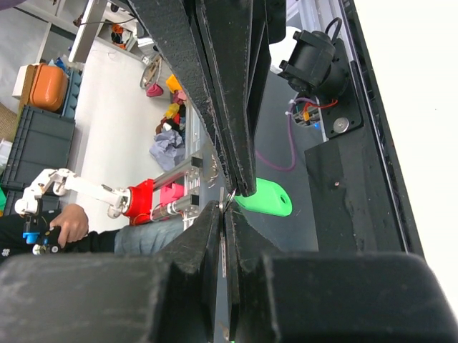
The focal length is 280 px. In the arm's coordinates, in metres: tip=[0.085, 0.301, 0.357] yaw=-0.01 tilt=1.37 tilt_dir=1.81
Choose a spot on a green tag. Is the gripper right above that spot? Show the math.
Green tag: pixel (270, 199)
Going straight down, the gripper lands at: (436, 251)
Offset right in the picture ~ 0.010 m (measured in the arm's xy plane; from this camera angle, the point appears left of the landing spot)
Offset up in the picture ~ 0.007 m
Picture right, in the arm's axes = (cos(yaw), sin(yaw)) = (cos(-0.01), sin(-0.01)) = (1.000, -0.010)
Picture up, in the arm's axes = (-sin(yaw), cos(yaw)) = (0.010, 1.000)
Move = offset right * picture right + offset up * picture up = 0.010 * (1.000, -0.010) + 0.007 * (0.010, 1.000) = (0.010, 0.007) m
New position = tip + move = (0.085, 0.301) + (0.010, 0.007) = (0.095, 0.308) m
Distance to move = sqrt(0.010**2 + 0.007**2) = 0.012 m
Lined up (within 0.02 m)? 0.012 < 0.02, so yes
